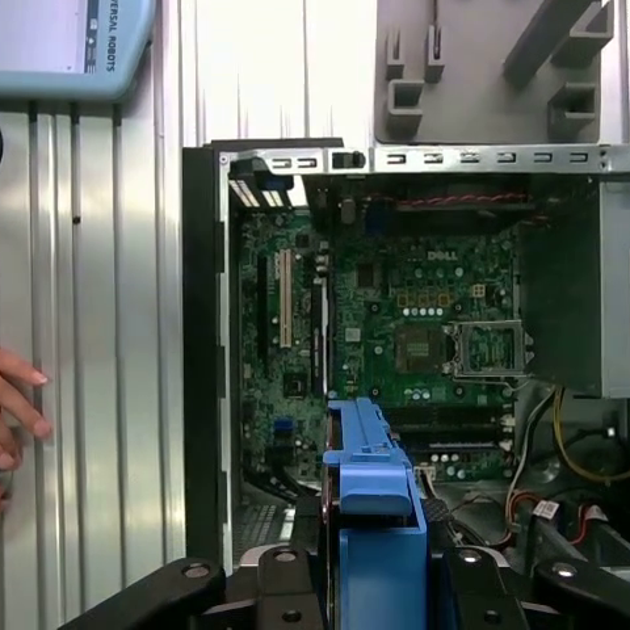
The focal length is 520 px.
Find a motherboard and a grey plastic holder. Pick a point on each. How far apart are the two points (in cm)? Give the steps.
Motherboard: pixel (403, 322), depth ≈ 46.8 cm
Grey plastic holder: pixel (490, 71), depth ≈ 47.7 cm
Offset in the image plane ≈ 24.6 cm
Depth offset = 47.7 - 46.8 = 0.9 cm
Straight-line distance = √(offset in the image plane² + depth offset²) = √(24.6² + 0.9²) = 24.6 cm
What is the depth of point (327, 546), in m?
0.13
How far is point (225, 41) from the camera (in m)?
0.49
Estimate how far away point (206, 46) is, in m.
0.49
